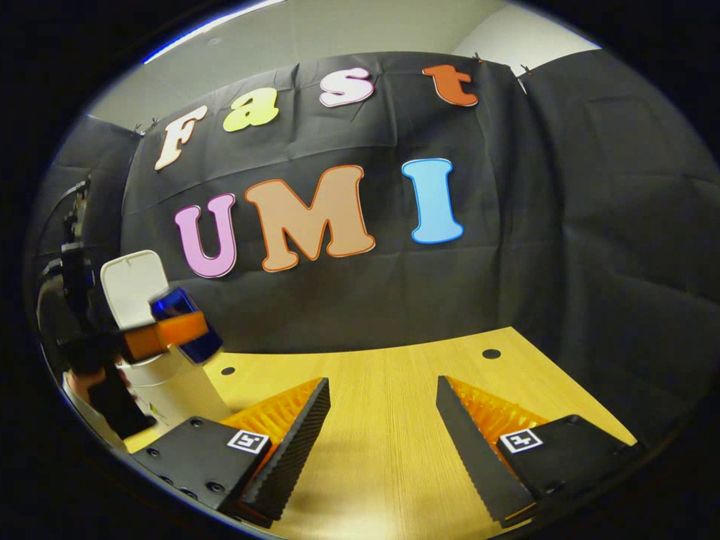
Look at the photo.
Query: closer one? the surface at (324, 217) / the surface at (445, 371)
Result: The surface at (445, 371)
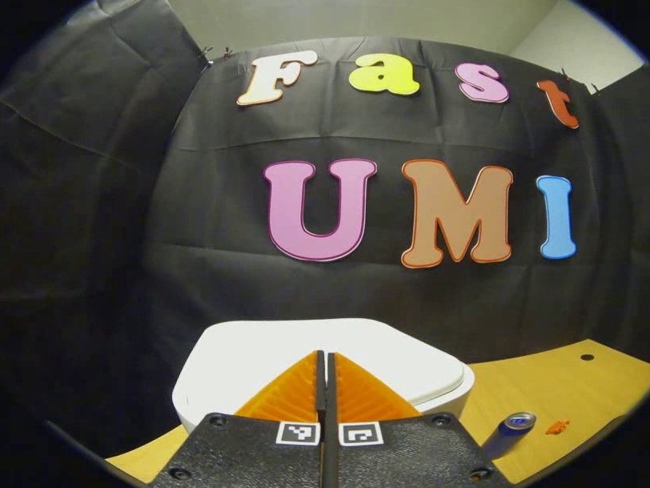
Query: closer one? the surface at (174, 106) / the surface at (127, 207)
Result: The surface at (127, 207)
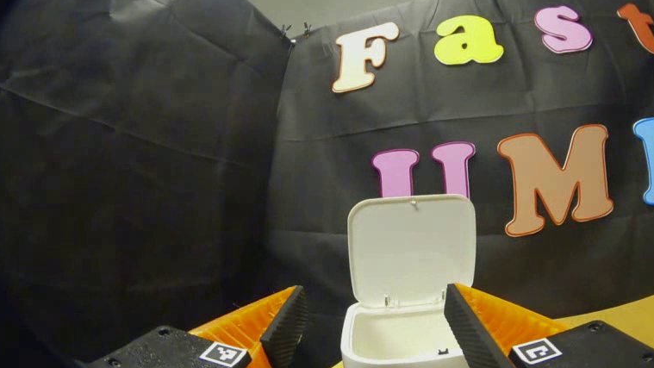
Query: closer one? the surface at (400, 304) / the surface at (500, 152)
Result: The surface at (400, 304)
